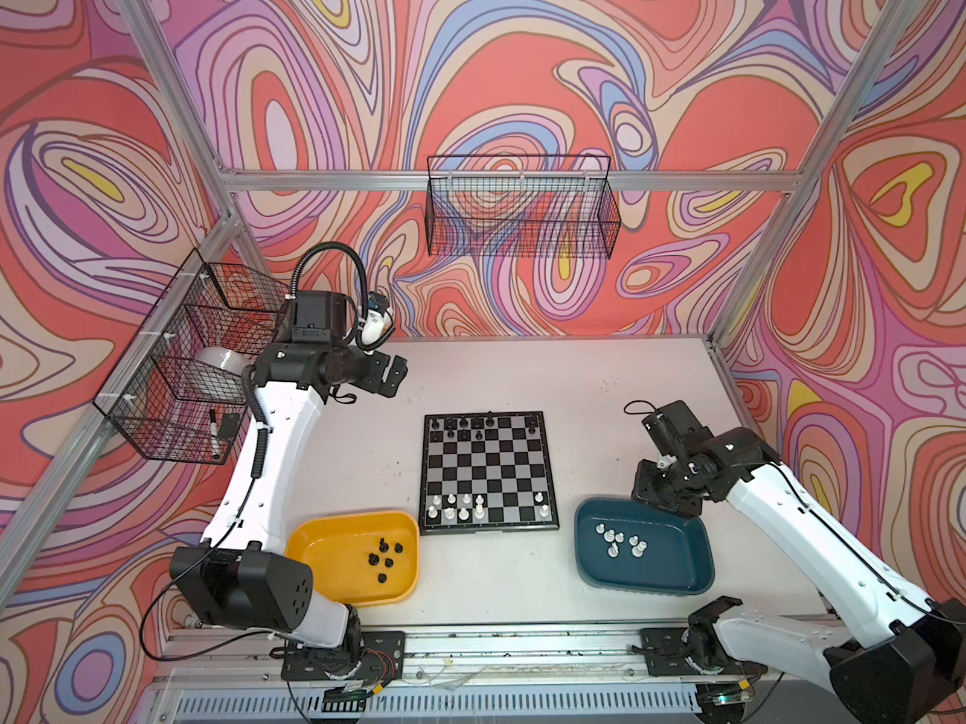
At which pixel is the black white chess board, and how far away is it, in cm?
(482, 472), 95.6 cm
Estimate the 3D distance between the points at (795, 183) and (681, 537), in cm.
77.4
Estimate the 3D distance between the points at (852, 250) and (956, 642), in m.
0.678
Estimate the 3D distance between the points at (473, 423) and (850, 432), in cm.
73.7
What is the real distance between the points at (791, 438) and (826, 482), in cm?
13.2
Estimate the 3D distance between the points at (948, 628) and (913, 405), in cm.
44.8
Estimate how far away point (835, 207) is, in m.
0.861
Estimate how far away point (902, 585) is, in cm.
41.8
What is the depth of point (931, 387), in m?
0.668
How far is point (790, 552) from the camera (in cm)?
47.8
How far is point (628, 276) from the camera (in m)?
1.142
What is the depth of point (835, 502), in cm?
85.7
